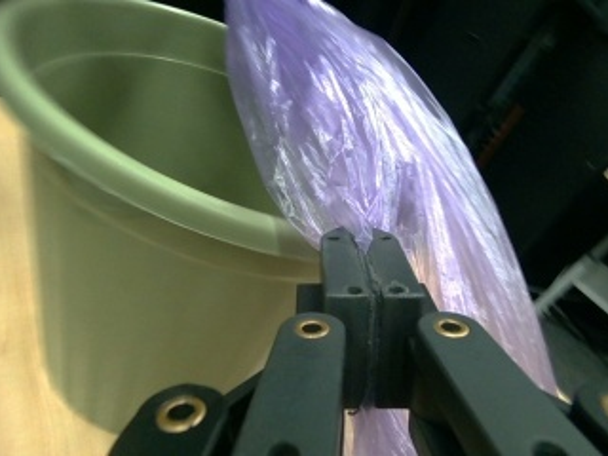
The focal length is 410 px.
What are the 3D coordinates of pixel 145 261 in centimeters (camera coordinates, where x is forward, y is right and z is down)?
(15.5, -5.9, 1.2)

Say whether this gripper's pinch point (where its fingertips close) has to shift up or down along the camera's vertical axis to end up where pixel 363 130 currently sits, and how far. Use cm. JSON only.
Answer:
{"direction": "up", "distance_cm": 4.3}

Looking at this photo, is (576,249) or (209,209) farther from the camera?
(576,249)

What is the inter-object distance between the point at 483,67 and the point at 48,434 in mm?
1572

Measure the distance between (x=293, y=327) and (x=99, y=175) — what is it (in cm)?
8.4

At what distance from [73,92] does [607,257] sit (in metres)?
2.020

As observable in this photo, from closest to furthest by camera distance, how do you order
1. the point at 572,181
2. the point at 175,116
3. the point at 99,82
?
the point at 99,82, the point at 175,116, the point at 572,181

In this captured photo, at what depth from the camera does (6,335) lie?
267mm

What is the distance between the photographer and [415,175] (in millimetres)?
148

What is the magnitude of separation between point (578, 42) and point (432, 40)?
687 millimetres

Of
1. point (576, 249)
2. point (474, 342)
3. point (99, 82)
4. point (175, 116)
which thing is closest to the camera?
point (474, 342)

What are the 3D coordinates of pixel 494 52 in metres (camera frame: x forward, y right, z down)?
(1.389, 0.656, -0.604)

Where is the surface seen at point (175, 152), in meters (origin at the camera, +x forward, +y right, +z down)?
(0.310, -0.095, -0.056)

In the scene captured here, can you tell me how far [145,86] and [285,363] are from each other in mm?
257

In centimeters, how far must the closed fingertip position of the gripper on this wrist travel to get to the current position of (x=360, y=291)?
3.2

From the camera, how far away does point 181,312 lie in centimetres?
17.0

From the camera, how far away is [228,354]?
192mm

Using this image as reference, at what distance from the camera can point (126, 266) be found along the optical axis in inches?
6.29

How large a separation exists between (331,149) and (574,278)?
1.939 metres

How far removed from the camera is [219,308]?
169 millimetres

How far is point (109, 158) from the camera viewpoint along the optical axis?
12.1 cm

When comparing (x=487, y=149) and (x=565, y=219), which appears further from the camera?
(x=487, y=149)

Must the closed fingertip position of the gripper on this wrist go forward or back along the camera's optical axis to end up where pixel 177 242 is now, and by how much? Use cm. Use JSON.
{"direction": "forward", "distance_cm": 3.4}

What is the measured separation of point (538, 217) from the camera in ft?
5.264

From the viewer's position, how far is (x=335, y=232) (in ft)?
0.362

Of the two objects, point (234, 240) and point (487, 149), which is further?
point (487, 149)

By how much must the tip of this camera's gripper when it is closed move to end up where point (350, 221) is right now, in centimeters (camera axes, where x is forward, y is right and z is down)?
(1.2, 0.1, -0.9)
